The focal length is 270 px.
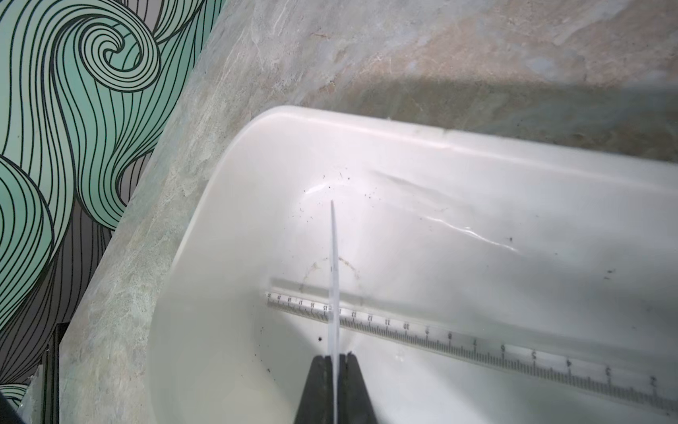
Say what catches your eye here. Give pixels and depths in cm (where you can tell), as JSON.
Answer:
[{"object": "clear ruler", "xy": [479, 351]}, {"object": "protractor", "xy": [334, 271], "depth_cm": 15.4}]

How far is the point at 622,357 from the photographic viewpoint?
3.53 inches

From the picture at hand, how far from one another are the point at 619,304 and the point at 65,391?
639 millimetres

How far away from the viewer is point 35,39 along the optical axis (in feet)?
1.138

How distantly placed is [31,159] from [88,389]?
0.322 metres

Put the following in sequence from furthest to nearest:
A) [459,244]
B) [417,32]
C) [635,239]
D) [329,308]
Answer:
[417,32]
[329,308]
[459,244]
[635,239]

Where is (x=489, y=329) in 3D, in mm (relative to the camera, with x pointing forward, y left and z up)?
(112, -62, -45)

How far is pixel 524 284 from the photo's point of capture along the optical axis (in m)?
0.108

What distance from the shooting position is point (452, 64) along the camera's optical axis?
0.156 m

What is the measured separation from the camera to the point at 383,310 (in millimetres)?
136

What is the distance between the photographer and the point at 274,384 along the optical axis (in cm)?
16.4

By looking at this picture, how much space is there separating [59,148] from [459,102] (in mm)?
561

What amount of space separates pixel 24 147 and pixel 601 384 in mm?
632

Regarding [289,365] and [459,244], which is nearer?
[459,244]

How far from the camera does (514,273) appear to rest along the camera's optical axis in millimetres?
111

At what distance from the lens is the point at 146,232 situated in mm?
361

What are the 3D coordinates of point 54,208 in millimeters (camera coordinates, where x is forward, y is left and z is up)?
(422, 467, 5)

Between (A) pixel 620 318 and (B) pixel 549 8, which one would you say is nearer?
(A) pixel 620 318
